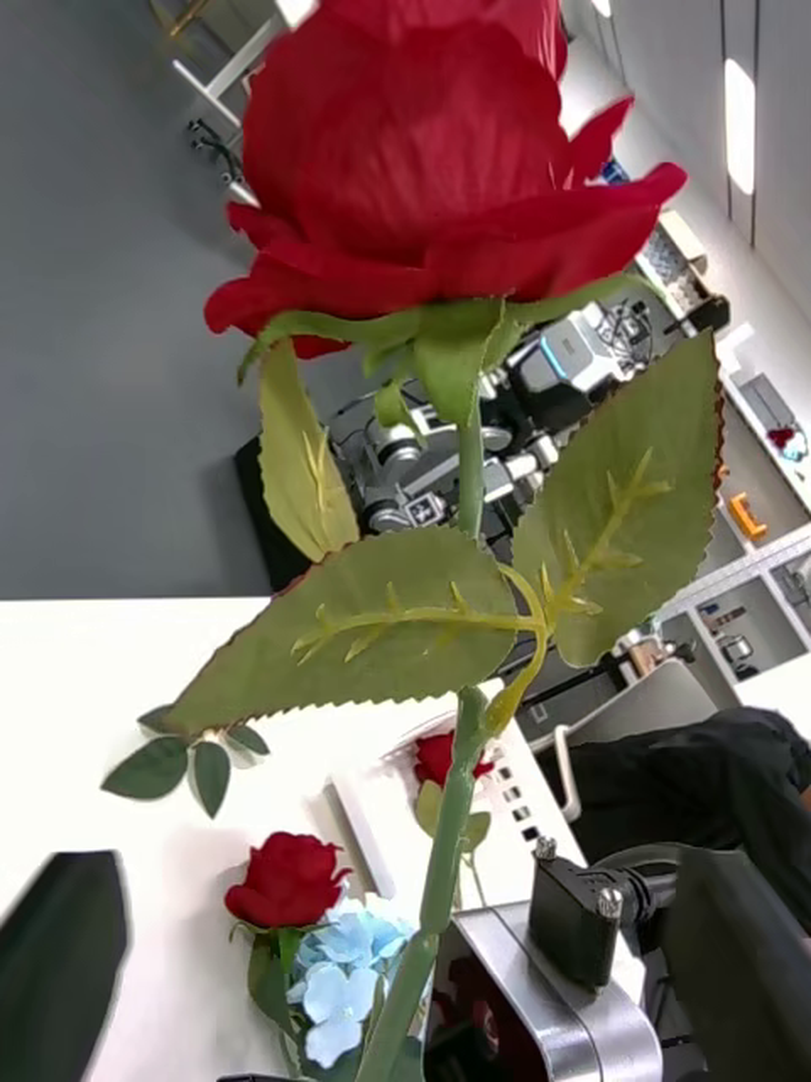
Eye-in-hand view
Looking through the camera, which side of the pale blue flower seen at <337, 1008> does the green leaf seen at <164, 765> sit on, left or right?
A. right
B. left
Answer:
B
If both were identical tools, which would look smaller to this wrist camera, the red flower seen at <431, 756> or the red rose seen at <288, 881>?
A. the red flower
B. the red rose
Answer:
A
If the photo were mistakenly rotated 180 degrees and then flipped left-to-right, which side of centre would the green leaf be on, left or right?
A. right
B. left
Answer:
B
When painting this scene from back to front, would the red flower seen at <431, 756> be painted before the pale blue flower seen at <337, 1008>?
A. yes
B. no
Answer:
A
If a card slides sideways across the lens and the red flower seen at <431, 756> is still visible after the red rose seen at <288, 881> is hidden, which side did the card come from, left or right?
A. right
B. left
Answer:
B
